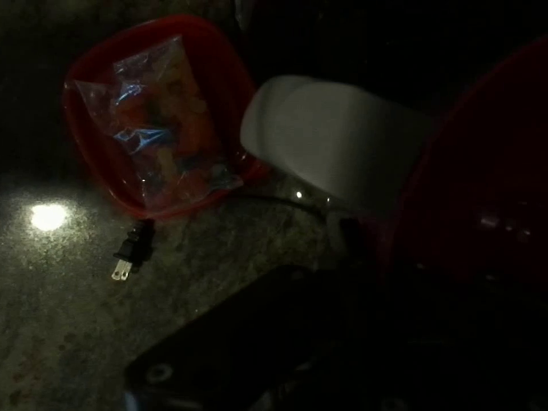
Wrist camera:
- Which is nearer to the camera, would you say: the surface at (101, 111) or the surface at (89, 341)? Tell me briefly.
- The surface at (101, 111) is the nearer one.
- Guess how far the surface at (11, 17) is from the lens. (Unit: cm) Roughly is fine. Tell me briefly.
- Depth: 36 centimetres.
- From the camera, how far is the surface at (255, 192)? (Unit: cm) Roughly is fine. Tell me briefly.
- 40 centimetres.
- From where this photo was taken, how far away is the surface at (98, 222)? (Unit: cm) Roughly is fine. Tell me briefly.
- It's roughly 38 centimetres from the lens.
- What's the range from the camera to the surface at (151, 319)? (Unit: cm) Roughly is fine. Tell me briefly.
- 40 centimetres from the camera.
- Not the pixel distance, the real one: how far is the surface at (151, 319) from the surface at (89, 341)? (Unit: cm) Roughly is fine. Tell me briefly.
- About 6 centimetres apart.
- In this picture, how far from the camera is the surface at (72, 266)? (Unit: cm) Roughly is fine. Tell me briefly.
- It's 39 centimetres away.
- Please estimate how far the surface at (11, 17) lies from the surface at (98, 222). (Unit: cm) Roughly is fine. Tell me briefly.
- Close to 18 centimetres.
